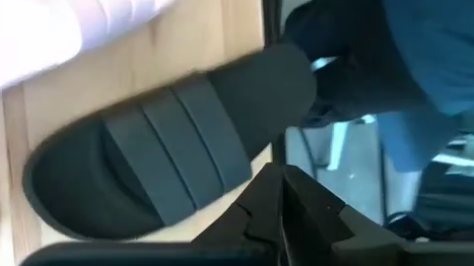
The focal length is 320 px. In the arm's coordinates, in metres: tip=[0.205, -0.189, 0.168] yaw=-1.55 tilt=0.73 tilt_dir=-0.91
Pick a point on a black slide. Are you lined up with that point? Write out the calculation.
Black slide: pixel (150, 159)
Where the gripper would land, going straight down: (159, 162)
Error right in the image ~ -0.006 m
Error up in the image ~ 0.002 m
Image right, in the arm's axes = (cos(yaw), sin(yaw)) = (cos(-1.55), sin(-1.55)) = (0.021, -1.000)
Image up, in the arm's axes = (-sin(yaw), cos(yaw)) = (1.000, 0.021)
Move = error right * image right + error up * image up = -0.006 * (0.021, -1.000) + 0.002 * (1.000, 0.021) = (0.002, 0.006) m
Goal = tip + move = (0.205, -0.189) + (0.002, 0.006) = (0.207, -0.183) m
Distance to move = sqrt(0.002**2 + 0.006**2) = 0.006 m
Lined up (within 0.02 m)? 0.006 < 0.02, so yes
